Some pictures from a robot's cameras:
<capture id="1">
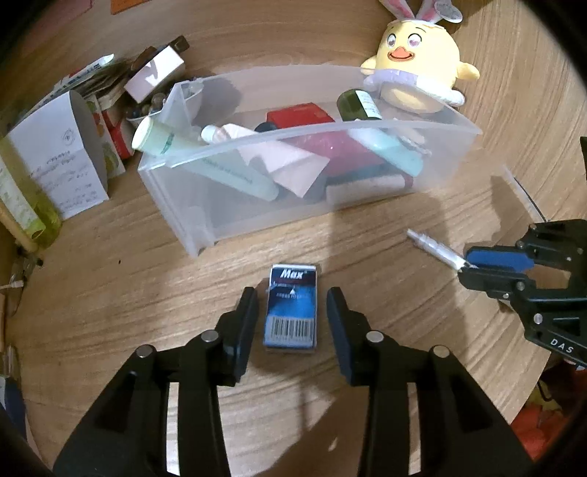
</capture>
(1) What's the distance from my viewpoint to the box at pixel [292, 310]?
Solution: Approximately 11.7 cm
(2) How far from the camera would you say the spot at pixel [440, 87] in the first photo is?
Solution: Approximately 20.7 cm
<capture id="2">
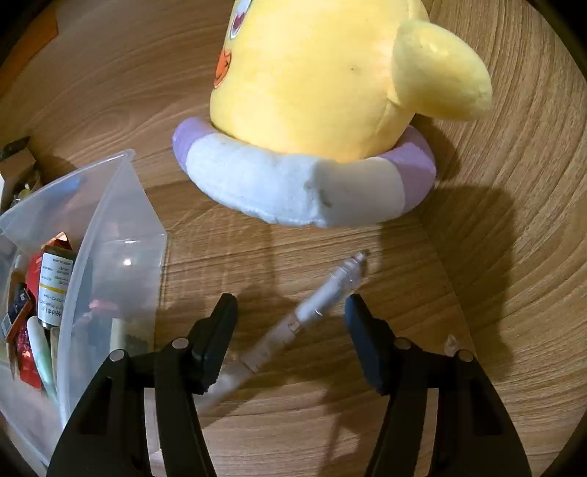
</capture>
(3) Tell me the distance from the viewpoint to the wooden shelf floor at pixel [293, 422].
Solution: Approximately 8.9 cm
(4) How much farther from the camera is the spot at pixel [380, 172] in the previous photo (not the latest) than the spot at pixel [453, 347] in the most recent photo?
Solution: 4.2 cm
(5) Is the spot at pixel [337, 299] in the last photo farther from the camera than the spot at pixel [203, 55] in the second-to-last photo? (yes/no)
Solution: No
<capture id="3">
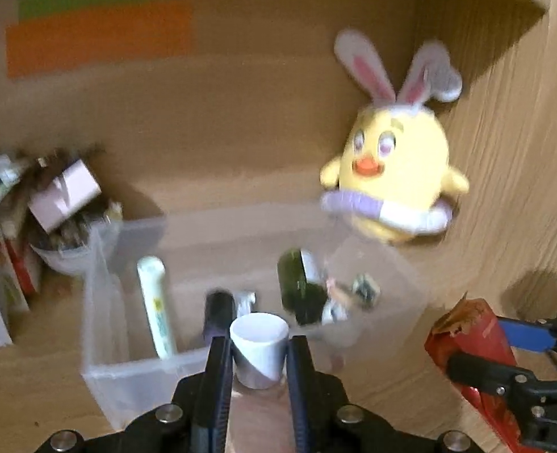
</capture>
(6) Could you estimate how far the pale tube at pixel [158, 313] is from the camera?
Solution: Approximately 20.5 cm
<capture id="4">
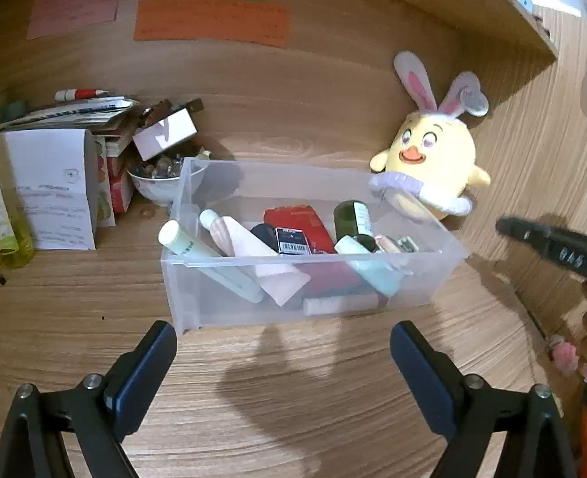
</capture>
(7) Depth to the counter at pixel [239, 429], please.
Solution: Approximately 14.3 cm
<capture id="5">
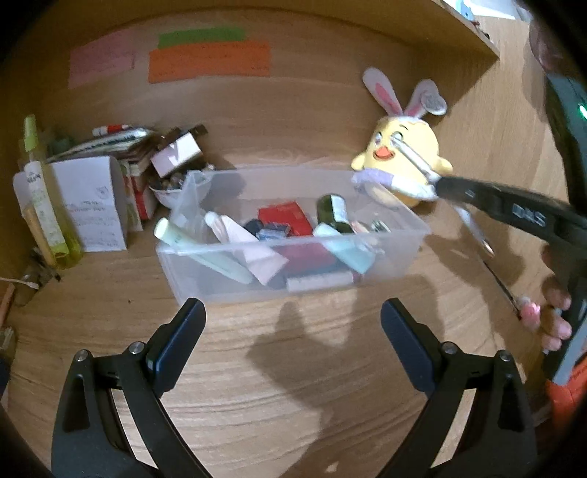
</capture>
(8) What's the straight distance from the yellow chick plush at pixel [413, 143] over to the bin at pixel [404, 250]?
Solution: Approximately 21.2 cm
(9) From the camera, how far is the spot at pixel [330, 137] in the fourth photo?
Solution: Approximately 42.4 cm
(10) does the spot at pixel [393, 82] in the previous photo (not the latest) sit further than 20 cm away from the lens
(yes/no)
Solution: Yes
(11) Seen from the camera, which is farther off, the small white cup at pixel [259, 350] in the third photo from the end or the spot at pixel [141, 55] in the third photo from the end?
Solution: The spot at pixel [141, 55] in the third photo from the end
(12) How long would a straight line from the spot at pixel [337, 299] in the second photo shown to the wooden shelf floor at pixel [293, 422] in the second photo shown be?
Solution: Approximately 7.5 cm
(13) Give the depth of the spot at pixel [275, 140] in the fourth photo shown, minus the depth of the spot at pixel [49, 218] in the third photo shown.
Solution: 11.5 cm
